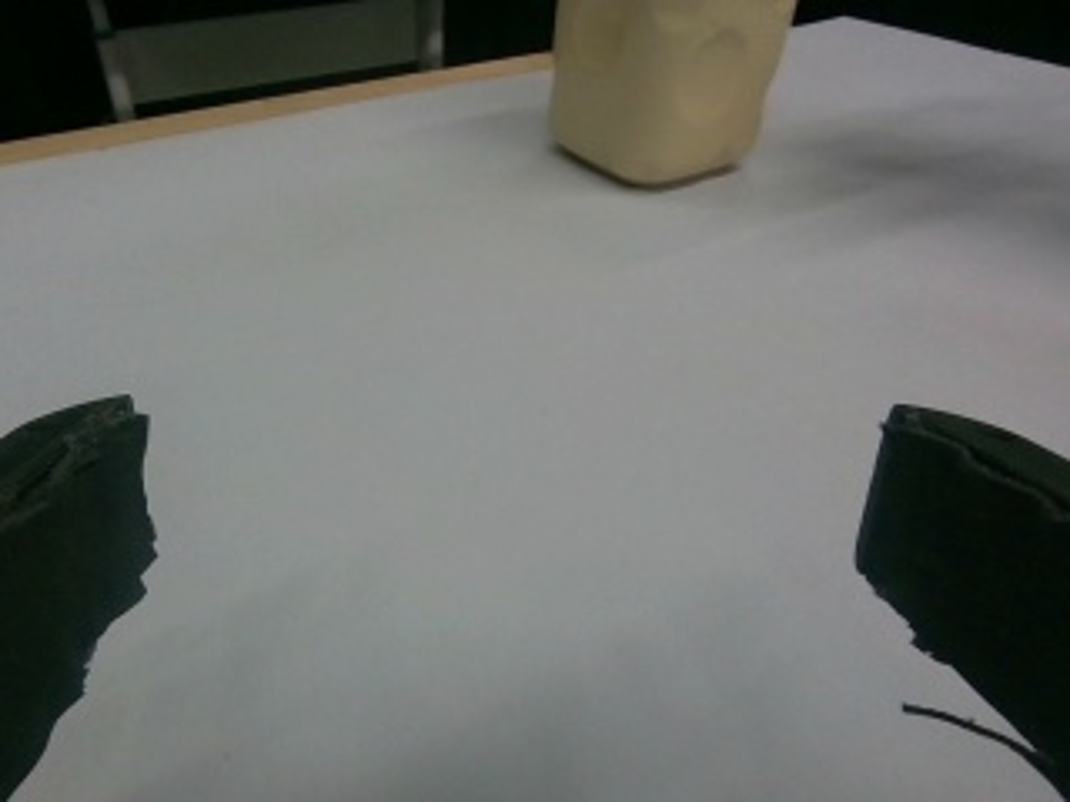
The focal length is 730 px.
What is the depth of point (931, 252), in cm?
29.5
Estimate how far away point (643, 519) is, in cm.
18.6
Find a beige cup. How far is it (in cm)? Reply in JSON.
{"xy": [663, 61], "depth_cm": 29.7}
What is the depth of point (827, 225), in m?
0.312
